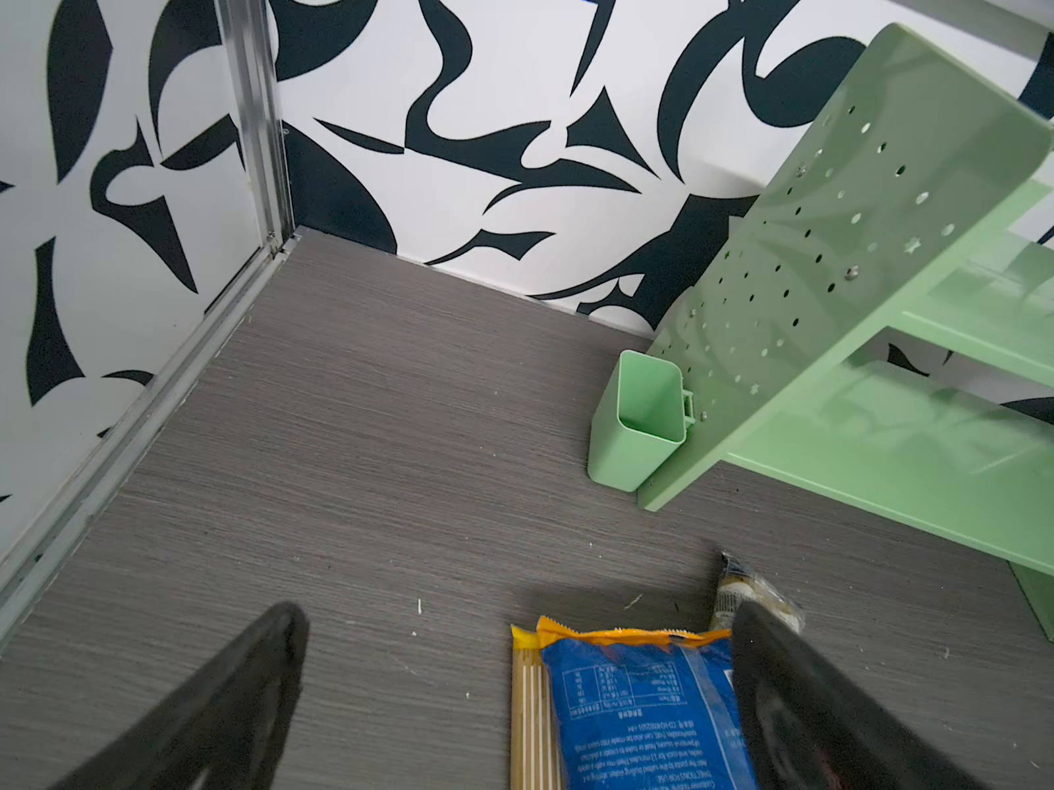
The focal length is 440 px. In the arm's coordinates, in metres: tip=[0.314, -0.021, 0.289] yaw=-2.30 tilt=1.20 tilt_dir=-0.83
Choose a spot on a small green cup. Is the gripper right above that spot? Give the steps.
Small green cup: pixel (637, 446)
Where the gripper would land: (403, 746)
Offset right in the image ≈ 0.164 m
Offset up in the image ≈ 0.188 m
Image right, in the arm's axes = (cos(yaw), sin(yaw)) = (cos(-2.30), sin(-2.30)) = (-0.666, -0.746)
Image up, in the arm's axes = (-sin(yaw), cos(yaw)) = (0.746, -0.666)
Move = offset right × image right + offset up × image up = 0.164 × (-0.666, -0.746) + 0.188 × (0.746, -0.666) = (0.031, -0.248) m
Goal = tip + move = (0.314, -0.021) + (0.031, -0.248) = (0.345, -0.269) m
Length of the move = √(0.031² + (-0.248)²) = 0.250 m
Lined up (within 0.02 m)? 0.250 ≥ 0.02, so no
